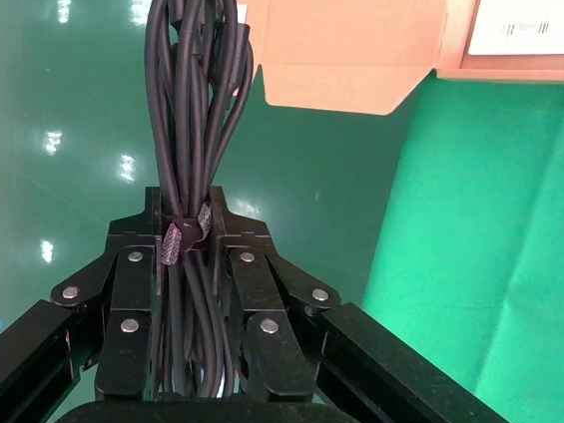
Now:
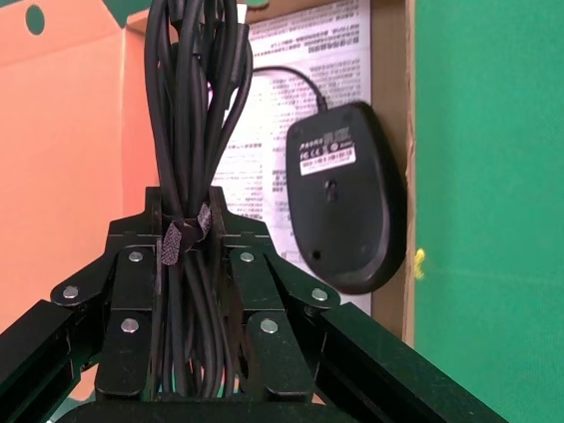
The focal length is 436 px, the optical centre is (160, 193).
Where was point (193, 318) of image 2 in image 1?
moved
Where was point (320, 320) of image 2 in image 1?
on the gripper
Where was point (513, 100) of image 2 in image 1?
out of view
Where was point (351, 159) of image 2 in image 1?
out of view
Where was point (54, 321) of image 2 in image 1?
on the gripper
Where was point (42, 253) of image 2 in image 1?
[331, 18]
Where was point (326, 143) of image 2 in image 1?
out of view
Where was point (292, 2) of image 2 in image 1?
out of view
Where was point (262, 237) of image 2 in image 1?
on the gripper
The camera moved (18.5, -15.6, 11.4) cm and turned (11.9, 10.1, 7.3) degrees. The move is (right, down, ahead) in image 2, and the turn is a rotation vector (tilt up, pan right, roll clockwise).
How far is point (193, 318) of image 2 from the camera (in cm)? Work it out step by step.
In image 1: it moved, so can't triangulate
Depth by eye ≈ 15.1 cm
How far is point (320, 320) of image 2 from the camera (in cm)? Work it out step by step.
In image 1: it moves with the camera, so can't triangulate
Depth by eye ≈ 10.2 cm
